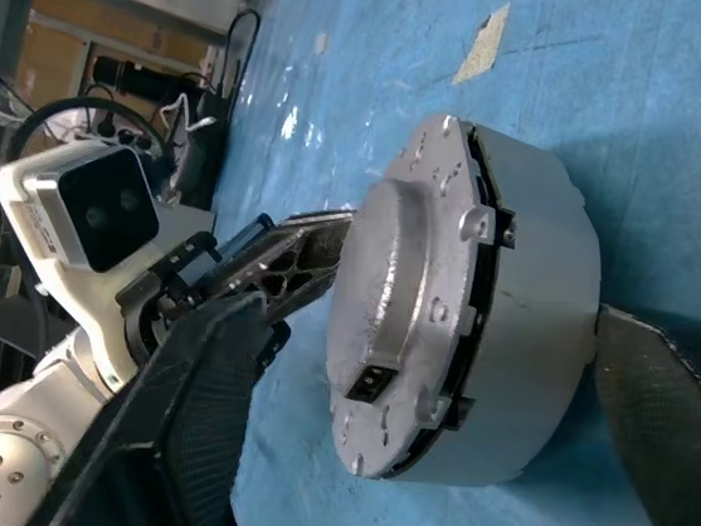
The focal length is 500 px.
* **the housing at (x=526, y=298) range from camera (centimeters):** 9
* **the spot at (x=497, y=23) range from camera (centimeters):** 17
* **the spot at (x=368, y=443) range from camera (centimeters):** 11
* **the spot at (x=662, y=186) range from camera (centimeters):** 11
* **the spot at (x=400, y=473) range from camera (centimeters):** 10
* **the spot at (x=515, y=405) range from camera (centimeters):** 9
